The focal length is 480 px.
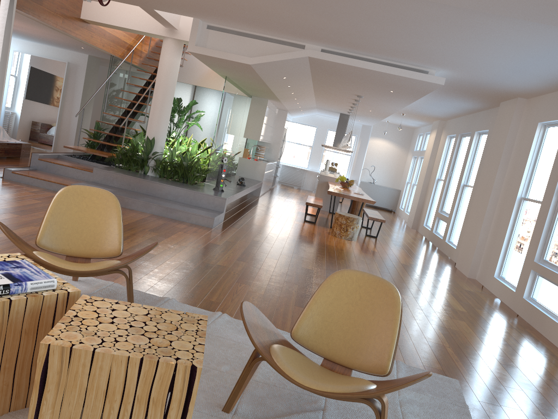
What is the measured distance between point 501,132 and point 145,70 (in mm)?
7519

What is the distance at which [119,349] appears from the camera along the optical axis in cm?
169

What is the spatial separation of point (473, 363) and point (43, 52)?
11.2 metres

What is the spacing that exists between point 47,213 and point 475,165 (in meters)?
7.67

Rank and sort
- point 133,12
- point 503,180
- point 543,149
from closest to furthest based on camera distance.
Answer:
point 543,149 < point 503,180 < point 133,12

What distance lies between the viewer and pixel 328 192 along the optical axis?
8.68m

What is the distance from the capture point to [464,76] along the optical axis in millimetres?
6313

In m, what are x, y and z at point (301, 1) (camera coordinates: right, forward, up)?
(0.21, 4.67, 2.01)

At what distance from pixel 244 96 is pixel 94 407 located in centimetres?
936

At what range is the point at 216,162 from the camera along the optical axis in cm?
915

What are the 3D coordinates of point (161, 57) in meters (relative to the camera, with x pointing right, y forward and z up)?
(-1.89, 7.73, 2.43)

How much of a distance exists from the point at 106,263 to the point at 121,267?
0.11 meters

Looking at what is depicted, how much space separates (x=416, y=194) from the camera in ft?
40.4

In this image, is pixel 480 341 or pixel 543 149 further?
pixel 543 149

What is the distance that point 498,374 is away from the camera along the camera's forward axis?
3665mm

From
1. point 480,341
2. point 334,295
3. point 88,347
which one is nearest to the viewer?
point 88,347

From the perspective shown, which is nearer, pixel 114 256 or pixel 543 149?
pixel 114 256

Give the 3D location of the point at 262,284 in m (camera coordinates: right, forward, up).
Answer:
(-0.16, 4.61, -0.71)

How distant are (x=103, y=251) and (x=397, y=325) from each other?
6.70ft

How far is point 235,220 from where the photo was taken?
7.65 m

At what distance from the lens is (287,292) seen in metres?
4.54

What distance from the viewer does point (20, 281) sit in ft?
6.43
